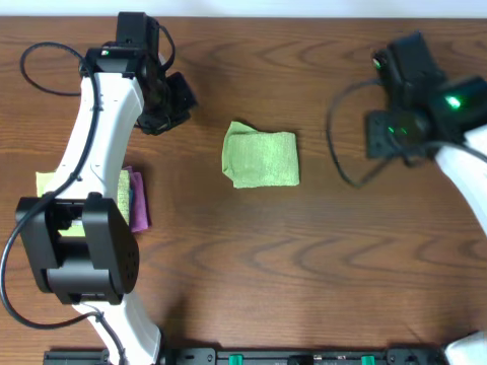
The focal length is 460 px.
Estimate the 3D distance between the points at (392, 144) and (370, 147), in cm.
3.0
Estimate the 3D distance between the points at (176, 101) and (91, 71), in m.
0.189
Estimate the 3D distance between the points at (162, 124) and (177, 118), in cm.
2.9
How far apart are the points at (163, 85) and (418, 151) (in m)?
0.389
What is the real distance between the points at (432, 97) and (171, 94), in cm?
42.4
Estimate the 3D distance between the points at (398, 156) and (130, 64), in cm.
37.1
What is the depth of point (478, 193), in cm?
44.7
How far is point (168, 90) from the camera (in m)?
0.719
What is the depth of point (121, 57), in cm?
57.6
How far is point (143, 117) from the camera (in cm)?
75.8
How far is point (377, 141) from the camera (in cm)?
63.8
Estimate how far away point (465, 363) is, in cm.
63.0
